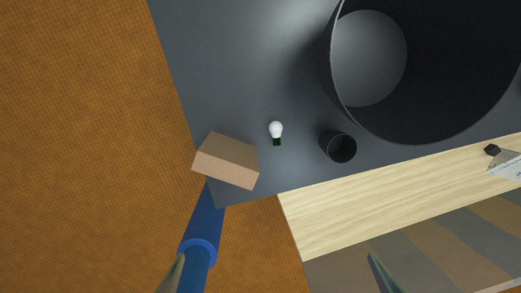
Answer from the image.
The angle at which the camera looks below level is 75 degrees.
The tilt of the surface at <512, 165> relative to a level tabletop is 39 degrees.
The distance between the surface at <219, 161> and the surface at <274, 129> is 15.5 cm.
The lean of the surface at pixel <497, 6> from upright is 8 degrees.
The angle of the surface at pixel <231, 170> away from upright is 90 degrees.
